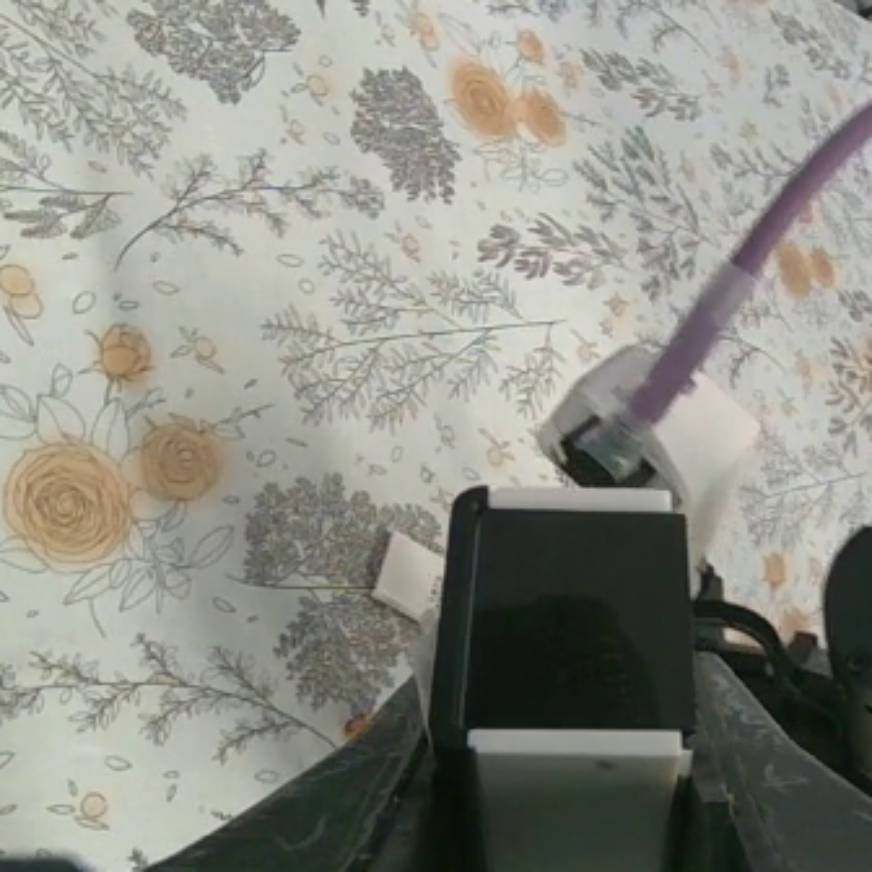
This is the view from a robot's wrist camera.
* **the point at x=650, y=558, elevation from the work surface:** 10.8 inches.
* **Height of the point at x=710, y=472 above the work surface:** 7.1 inches.
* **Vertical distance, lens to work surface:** 13.5 inches.
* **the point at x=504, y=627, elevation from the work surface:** 10.4 inches.
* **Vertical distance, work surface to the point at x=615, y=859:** 10.3 inches.
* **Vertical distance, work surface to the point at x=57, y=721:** 0.0 inches.
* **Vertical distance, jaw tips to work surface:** 9.5 inches.
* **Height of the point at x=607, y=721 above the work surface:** 10.8 inches.
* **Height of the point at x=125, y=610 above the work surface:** 0.0 inches.
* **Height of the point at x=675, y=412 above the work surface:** 6.9 inches.
